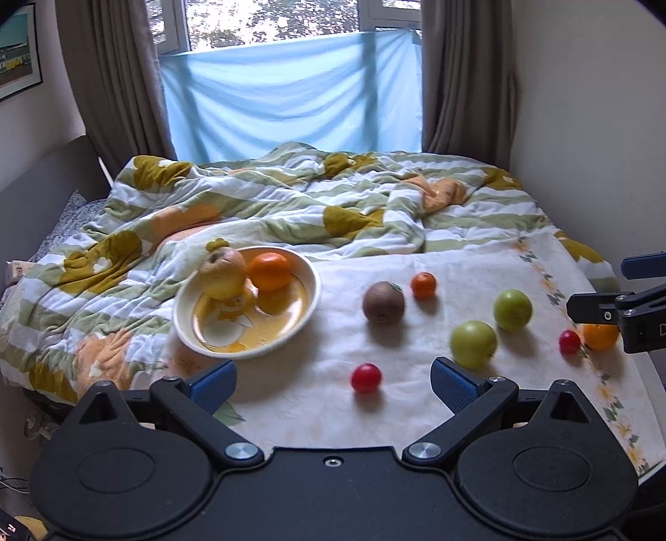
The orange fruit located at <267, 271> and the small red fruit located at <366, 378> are 18.6 centimeters apart.
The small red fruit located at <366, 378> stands 2.2 centimeters high.
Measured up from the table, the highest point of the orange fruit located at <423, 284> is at 2.7 centimeters.
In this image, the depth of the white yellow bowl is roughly 38.9 centimeters.
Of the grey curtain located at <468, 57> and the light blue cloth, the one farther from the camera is the light blue cloth.
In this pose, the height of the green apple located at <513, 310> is 4.6 centimeters.
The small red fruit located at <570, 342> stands 2.3 centimeters high.
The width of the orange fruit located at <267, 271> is 5.3 centimeters.
